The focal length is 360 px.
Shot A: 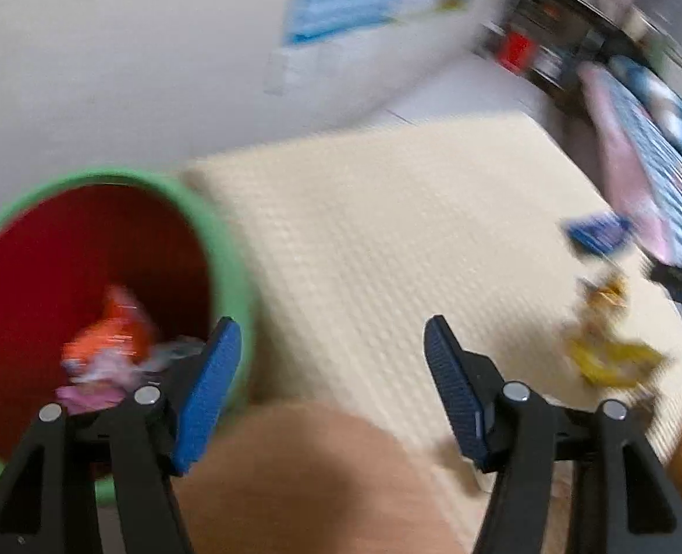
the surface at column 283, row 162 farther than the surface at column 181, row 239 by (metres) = 0.06
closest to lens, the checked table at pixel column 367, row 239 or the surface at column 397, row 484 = surface at column 397, row 484
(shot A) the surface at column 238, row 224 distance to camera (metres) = 0.27
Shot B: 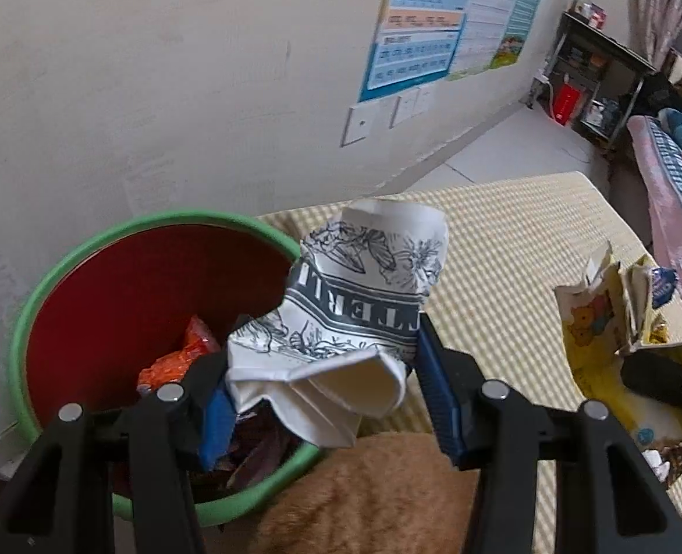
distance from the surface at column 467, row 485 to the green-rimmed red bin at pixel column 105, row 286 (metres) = 0.31
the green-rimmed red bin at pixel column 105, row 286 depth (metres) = 0.27
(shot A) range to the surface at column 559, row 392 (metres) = 0.27
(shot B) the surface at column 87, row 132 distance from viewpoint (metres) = 0.29
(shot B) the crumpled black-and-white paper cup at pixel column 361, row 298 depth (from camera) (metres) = 0.12
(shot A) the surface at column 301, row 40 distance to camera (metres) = 0.56
